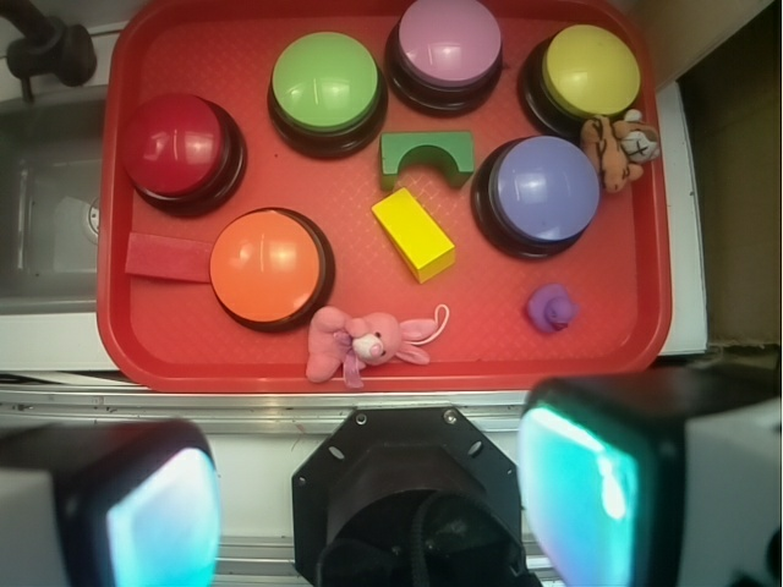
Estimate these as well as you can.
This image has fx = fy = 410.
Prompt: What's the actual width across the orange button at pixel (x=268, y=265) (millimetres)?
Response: That'd be about 79 millimetres.

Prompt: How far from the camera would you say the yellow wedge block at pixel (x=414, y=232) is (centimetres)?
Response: Around 27.6 centimetres.

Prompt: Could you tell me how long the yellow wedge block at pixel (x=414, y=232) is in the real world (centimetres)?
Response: Looks like 6.6 centimetres.

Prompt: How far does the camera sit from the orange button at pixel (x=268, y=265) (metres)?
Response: I'd say 0.257 metres.

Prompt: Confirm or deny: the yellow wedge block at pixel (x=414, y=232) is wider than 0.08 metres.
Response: no

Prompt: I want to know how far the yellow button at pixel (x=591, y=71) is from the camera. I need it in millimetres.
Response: It's roughly 268 millimetres from the lens.

